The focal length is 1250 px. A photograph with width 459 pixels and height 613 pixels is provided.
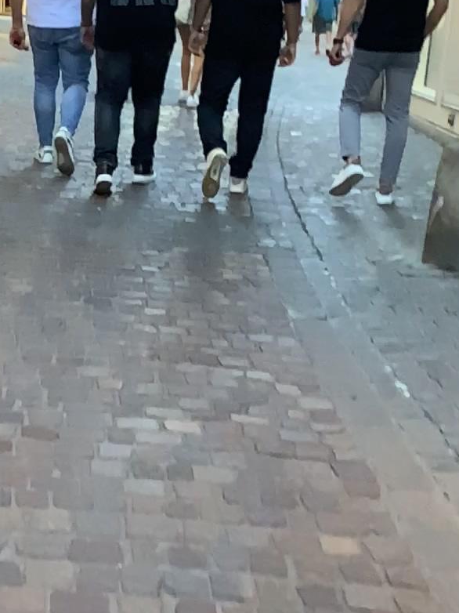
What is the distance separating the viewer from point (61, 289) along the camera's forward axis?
4.71m

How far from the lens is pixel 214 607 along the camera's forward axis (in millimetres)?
2552

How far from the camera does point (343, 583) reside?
2.73m

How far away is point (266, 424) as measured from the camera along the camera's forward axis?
3.67m

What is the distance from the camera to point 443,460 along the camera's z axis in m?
3.54

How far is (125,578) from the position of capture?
103 inches
